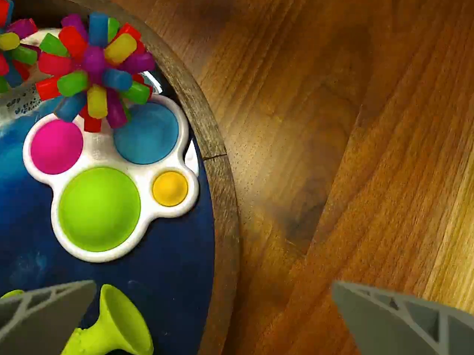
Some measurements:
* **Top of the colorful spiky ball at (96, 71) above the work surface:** 9 centimetres
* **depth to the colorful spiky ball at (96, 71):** 21 centimetres
